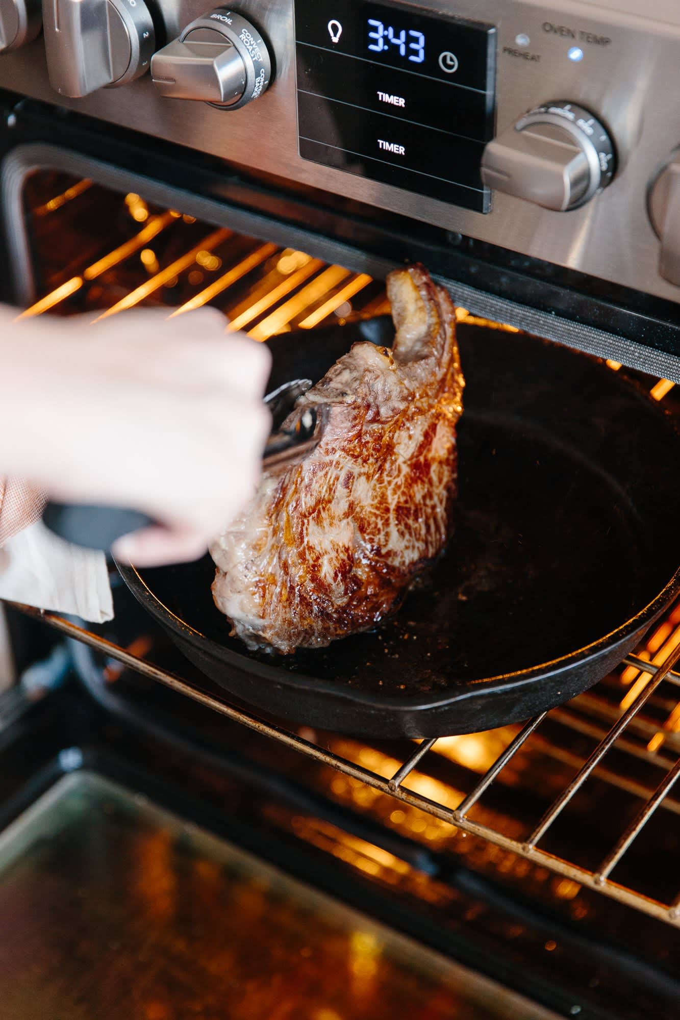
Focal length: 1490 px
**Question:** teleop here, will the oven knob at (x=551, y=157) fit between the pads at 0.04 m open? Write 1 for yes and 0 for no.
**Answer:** 0

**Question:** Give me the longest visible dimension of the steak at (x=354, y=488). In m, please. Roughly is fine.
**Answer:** about 0.21 m

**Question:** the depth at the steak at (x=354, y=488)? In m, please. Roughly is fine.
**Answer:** about 0.80 m

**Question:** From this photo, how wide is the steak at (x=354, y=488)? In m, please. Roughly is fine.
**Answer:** about 0.10 m

